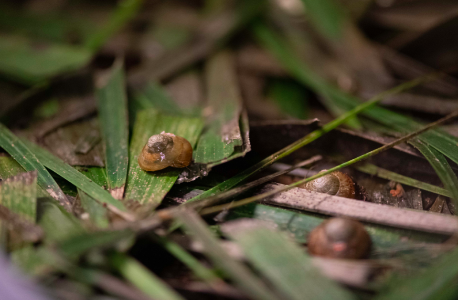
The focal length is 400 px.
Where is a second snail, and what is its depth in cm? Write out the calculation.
Location: (336, 186)
Edge pixels: (300, 186), (364, 190)
Apparent span = sqrt((364 - 300)**2 + (190 - 186)**2) = 64 px
Real span ~ 1.2 cm
Depth = focal length * real span / apparent span = 400 * 1.2 / 64 = 7.5 cm
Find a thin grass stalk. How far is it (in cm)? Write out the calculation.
Location: (312, 137)
Edge pixels: (186, 203), (438, 72)
Apparent span = sqrt((438 - 186)**2 + (203 - 72)**2) = 284 px
Real span ~ 5.5 cm
Depth = focal length * real span / apparent span = 400 * 5.5 / 284 = 7.7 cm
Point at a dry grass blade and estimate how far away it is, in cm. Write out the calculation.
Location: (114, 127)
Edge pixels: (113, 64), (117, 198)
Apparent span = sqrt((117 - 113)**2 + (198 - 64)**2) = 134 px
Real span ~ 3.0 cm
Depth = focal length * real span / apparent span = 400 * 3.0 / 134 = 9.0 cm
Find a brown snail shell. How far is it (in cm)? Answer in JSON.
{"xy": [339, 239], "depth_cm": 6.0}
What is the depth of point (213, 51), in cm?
12.5
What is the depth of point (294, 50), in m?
0.12
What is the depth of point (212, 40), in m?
0.12
